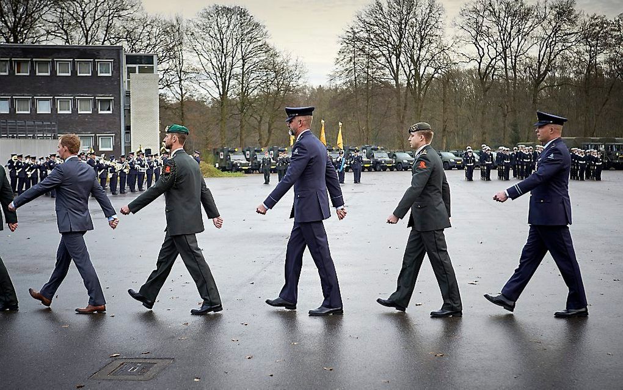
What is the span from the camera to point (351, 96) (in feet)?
228

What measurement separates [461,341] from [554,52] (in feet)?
205

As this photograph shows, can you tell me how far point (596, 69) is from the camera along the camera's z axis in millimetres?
64438

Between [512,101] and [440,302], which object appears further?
[512,101]

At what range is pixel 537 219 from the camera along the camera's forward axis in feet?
23.3

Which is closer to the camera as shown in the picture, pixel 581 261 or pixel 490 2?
pixel 581 261

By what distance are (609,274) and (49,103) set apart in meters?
54.9

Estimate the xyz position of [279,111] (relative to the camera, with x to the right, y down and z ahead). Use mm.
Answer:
(-3214, -8356, 73688)

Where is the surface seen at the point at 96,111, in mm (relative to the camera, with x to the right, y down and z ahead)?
(-16873, -6552, 57781)

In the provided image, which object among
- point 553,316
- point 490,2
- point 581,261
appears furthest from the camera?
point 490,2

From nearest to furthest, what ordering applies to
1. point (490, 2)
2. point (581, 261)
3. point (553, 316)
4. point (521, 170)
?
point (553, 316), point (581, 261), point (521, 170), point (490, 2)

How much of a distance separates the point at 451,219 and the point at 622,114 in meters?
56.5

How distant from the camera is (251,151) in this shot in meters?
59.8

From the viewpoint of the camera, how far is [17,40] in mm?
58000

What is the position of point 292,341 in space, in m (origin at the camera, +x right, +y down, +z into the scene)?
(-0.16, 1.25, 6.26)

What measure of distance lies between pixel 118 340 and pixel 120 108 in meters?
53.9

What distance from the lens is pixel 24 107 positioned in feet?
189

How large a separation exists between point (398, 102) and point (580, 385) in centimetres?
6511

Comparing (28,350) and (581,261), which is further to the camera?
(581,261)

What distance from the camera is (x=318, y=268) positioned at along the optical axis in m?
7.30

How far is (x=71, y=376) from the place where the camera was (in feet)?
17.5

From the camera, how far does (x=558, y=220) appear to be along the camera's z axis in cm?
701

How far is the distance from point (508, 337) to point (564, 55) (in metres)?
61.9
